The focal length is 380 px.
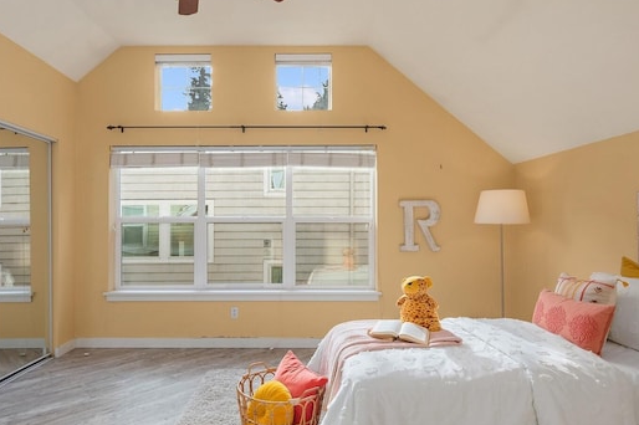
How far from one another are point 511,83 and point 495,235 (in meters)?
1.57

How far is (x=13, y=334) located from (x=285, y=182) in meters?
2.70

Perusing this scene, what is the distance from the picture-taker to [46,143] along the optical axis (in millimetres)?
3359

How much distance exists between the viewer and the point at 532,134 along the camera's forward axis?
132 inches

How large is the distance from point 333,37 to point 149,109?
1967 millimetres

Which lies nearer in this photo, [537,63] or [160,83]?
[537,63]

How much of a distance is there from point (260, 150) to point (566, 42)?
2535mm

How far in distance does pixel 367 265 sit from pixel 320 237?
0.57m

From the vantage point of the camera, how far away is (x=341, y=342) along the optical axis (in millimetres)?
2160

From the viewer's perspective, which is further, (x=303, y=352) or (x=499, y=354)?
(x=303, y=352)

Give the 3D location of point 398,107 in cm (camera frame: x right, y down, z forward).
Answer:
(78, -106, 389)

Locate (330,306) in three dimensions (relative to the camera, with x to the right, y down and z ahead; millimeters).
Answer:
(97, 946, 3798)

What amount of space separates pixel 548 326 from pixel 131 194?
3.72m

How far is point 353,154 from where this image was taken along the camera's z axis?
3865 mm

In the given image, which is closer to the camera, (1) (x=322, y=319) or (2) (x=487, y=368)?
(2) (x=487, y=368)

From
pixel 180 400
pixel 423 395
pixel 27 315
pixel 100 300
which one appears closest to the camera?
pixel 423 395

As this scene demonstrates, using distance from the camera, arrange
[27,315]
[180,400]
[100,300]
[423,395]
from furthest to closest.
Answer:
[100,300] > [27,315] > [180,400] > [423,395]

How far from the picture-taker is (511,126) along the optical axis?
136 inches

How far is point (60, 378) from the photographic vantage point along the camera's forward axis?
2.89 metres

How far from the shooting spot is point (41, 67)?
3.15 metres

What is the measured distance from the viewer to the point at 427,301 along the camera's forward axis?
2.34 m

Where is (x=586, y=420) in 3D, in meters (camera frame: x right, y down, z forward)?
(1.12, 0.88, 1.66)

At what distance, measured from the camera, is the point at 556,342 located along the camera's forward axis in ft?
6.84
